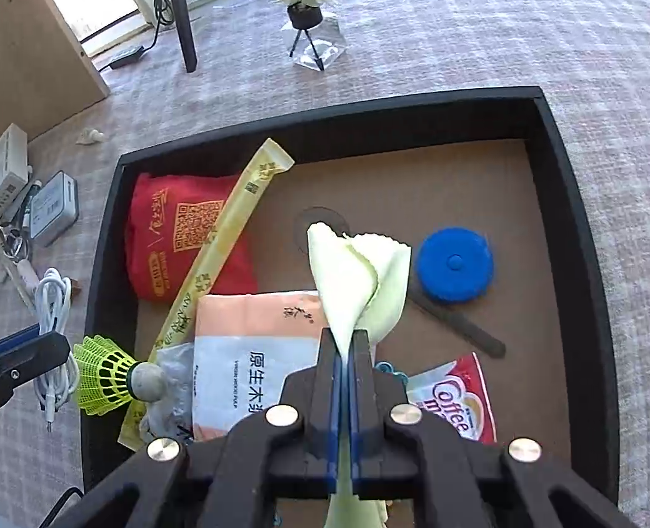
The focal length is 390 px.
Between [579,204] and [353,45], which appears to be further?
[353,45]

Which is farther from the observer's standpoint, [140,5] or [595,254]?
[140,5]

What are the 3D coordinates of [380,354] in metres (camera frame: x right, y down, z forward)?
(0.035, 0.058, 0.239)

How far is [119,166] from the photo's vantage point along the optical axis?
0.299 metres

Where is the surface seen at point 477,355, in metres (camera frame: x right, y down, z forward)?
(0.094, 0.058, 0.224)

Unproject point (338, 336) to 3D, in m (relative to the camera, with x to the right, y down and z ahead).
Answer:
(0.004, 0.022, 0.115)

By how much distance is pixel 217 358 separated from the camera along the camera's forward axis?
0.213 meters

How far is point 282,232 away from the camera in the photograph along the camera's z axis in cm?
28.5

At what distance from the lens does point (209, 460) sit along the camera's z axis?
0.237 feet

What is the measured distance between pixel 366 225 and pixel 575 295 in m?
0.149

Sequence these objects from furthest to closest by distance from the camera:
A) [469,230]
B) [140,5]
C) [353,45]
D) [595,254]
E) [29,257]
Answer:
[140,5]
[29,257]
[353,45]
[469,230]
[595,254]

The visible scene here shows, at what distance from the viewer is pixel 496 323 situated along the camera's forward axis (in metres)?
0.227

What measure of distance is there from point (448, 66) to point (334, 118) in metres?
0.138

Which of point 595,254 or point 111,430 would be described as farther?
point 111,430

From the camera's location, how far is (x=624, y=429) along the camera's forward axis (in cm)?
18.0

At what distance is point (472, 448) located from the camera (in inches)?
2.80

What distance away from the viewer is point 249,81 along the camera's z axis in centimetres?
35.4

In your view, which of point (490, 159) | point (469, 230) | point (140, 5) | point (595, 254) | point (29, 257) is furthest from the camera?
point (140, 5)

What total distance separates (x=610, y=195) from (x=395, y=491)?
0.276 m

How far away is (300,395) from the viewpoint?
0.301ft

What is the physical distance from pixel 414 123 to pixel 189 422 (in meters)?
0.257

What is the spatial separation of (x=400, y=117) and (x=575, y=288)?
162 millimetres

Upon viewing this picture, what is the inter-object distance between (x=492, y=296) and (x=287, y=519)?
203 mm
